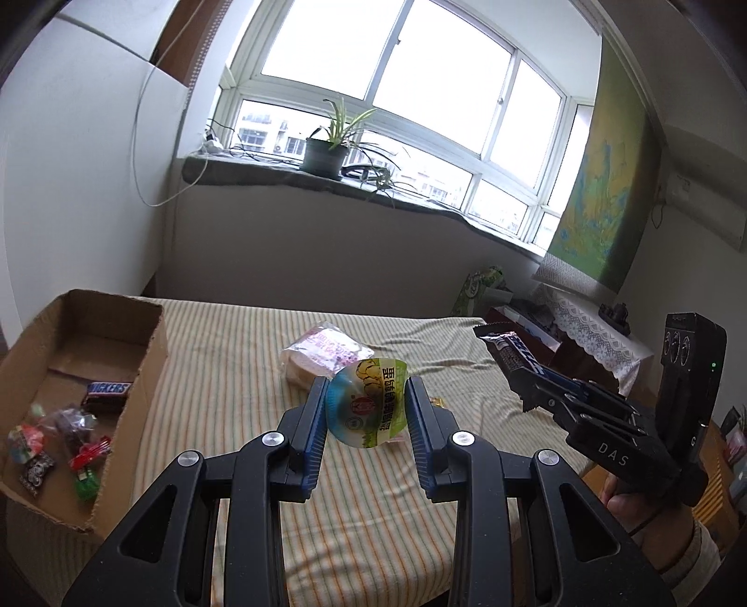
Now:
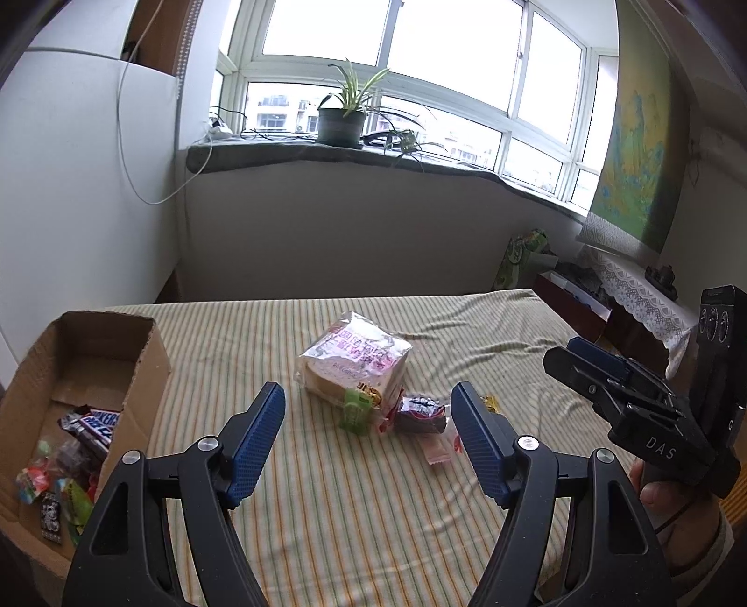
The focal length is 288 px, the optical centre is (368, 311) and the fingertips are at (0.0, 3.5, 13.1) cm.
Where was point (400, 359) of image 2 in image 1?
[365, 361]
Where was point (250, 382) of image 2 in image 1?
[239, 371]
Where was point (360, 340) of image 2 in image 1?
[333, 343]
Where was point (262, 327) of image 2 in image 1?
[248, 328]
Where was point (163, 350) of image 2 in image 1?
[165, 336]
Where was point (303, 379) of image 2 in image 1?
[285, 370]
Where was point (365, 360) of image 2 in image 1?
[336, 359]
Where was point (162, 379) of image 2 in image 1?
[160, 362]
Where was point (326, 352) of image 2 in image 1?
[305, 349]
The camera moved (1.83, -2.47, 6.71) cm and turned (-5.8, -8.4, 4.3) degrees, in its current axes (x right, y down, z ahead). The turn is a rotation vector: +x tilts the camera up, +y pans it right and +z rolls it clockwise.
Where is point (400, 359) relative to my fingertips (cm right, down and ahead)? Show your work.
Same point in image 1: (365, 361)
Lens distortion: small
With the camera's turn undone = (365, 361) rotated by (5.8, 8.4, -4.3) degrees = (410, 330)
Parallax in y = 330 − 359 = -29 px
Pixels from centre = 330 − 311 = 19 px
Depth = (focal length × move down − pixels from centre × move ahead) ÷ parallax = (288 × (-2.47) − 19 × 6.71) ÷ (-29) = (-711.36 − 127.49) ÷ (-29) = -838.85 ÷ (-29) = 28.9 cm
Right of the camera ≈ 3.3 cm
Down from the camera ≈ 5.0 cm
Offset = (right, down, depth) − fingertips = (3.3, 5.0, 28.9) − (0.0, 3.5, 13.1) = (3.3, 1.5, 15.8) cm
If I closed now, would that point be between the fingertips? no
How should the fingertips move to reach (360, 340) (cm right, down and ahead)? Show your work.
Same point in image 1: (333, 343)
Lens distortion: small
With the camera's turn undone = (333, 343) rotated by (5.8, 8.4, -4.3) degrees = (377, 315)
Parallax in y = 315 − 340 = -25 px
Pixels from centre = 315 − 311 = 4 px
Depth = (focal length × move down − pixels from centre × move ahead) ÷ parallax = (288 × (-2.47) − 4 × 6.71) ÷ (-25) = (-711.36 − 26.84) ÷ (-25) = -738.2 ÷ (-25) = 29.5 cm
Right of the camera = (x − centre x) × depth ÷ focal length = (360 − 368) × 29.5 ÷ 288 = -0.8 cm
Down from the camera = (y − centre y) × depth ÷ focal length = (340 − 311) × 29.5 ÷ 288 = 3.0 cm
Offset = (right, down, depth) − fingertips = (-0.8, 3.0, 29.5) − (0.0, 3.5, 13.1) = (-0.8, -0.5, 16.4) cm
If I closed now, would that point be between the fingertips? no
